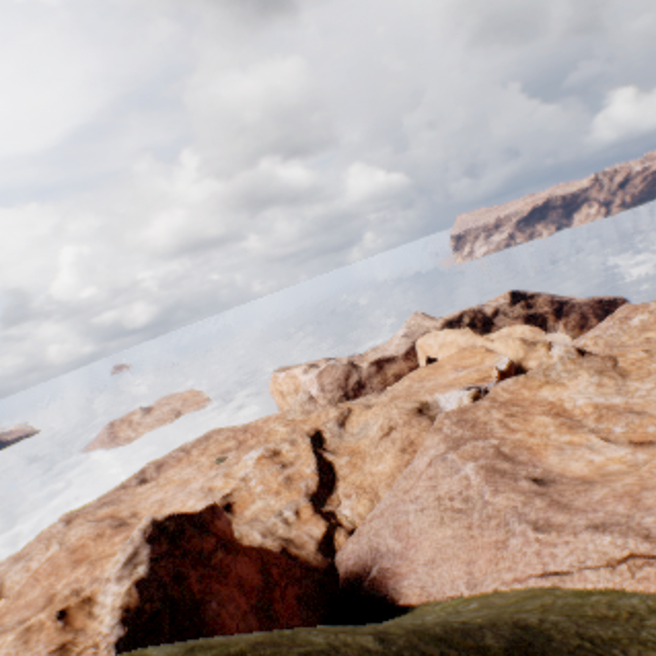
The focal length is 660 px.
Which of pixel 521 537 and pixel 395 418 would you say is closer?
pixel 521 537

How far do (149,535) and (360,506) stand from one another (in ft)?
70.7

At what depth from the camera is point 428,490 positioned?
1497 inches

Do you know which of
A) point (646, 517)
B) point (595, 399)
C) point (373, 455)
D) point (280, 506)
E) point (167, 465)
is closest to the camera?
point (646, 517)

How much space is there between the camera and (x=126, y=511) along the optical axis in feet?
179

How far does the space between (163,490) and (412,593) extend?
106ft

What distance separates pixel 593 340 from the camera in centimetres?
6057

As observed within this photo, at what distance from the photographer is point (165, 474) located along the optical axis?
73.3 metres

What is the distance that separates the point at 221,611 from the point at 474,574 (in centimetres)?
1175

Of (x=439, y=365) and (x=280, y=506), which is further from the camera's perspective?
(x=439, y=365)

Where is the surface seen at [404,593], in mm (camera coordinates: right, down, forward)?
(3765, 13128, 31932)

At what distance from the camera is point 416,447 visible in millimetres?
46671

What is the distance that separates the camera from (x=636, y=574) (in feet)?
76.5

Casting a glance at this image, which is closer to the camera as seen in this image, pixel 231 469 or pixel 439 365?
pixel 231 469

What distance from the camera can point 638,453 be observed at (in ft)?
111

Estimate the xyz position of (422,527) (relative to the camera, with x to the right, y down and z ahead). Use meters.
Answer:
(5.27, 11.19, 36.07)

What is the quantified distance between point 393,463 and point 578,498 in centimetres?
1840

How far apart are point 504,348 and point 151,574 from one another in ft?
191

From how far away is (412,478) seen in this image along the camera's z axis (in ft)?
134

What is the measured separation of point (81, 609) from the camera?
21.8 m

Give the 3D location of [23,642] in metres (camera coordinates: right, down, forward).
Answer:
(-9.40, 9.85, 20.54)

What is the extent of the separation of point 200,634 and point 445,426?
2466cm

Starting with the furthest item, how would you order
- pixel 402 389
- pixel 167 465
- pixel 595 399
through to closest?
pixel 167 465, pixel 402 389, pixel 595 399
